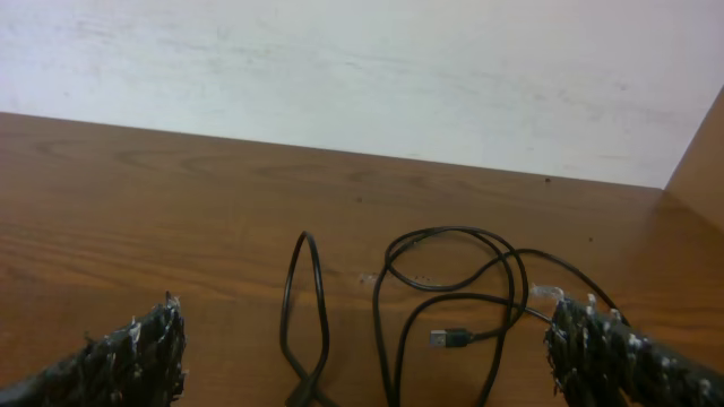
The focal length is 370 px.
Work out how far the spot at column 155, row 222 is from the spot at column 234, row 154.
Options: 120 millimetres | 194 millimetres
194 millimetres
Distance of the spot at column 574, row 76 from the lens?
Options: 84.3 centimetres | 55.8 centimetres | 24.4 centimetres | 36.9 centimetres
55.8 centimetres
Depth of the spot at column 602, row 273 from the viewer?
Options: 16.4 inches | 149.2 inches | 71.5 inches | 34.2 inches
16.4 inches
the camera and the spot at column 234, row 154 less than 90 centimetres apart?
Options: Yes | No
Yes
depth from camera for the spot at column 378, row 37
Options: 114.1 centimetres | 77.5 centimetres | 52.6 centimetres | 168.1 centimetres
52.6 centimetres
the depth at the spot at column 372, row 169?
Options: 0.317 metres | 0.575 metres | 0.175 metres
0.575 metres
